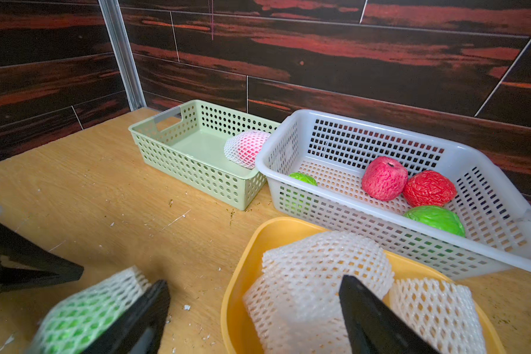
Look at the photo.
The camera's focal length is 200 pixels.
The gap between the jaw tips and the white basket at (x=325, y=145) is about 430 mm.
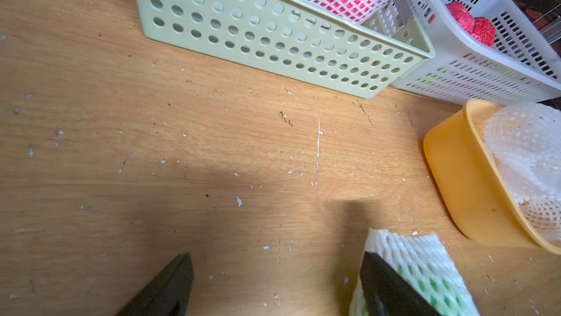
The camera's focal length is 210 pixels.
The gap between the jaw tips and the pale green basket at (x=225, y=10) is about 170 mm.
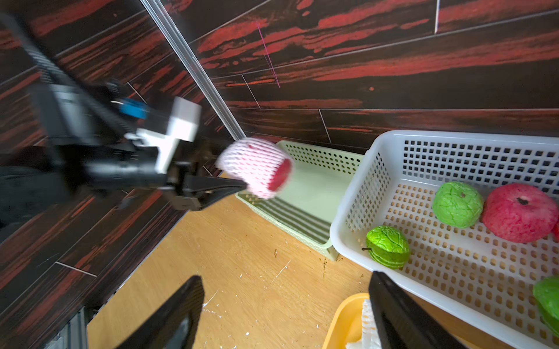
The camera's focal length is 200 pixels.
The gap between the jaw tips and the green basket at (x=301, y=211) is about 404 mm.
